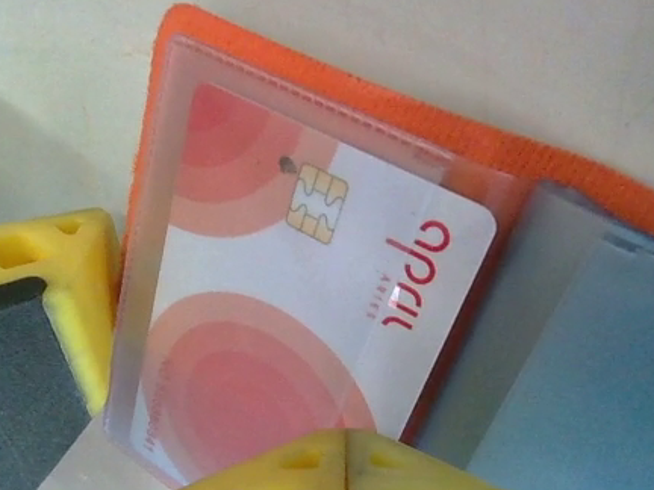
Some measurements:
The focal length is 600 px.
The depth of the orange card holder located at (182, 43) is 10.5 cm.
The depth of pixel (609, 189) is 8.4 cm.
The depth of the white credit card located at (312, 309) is 9.9 cm.
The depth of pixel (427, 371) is 9.5 cm.
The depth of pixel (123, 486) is 17.0 cm.
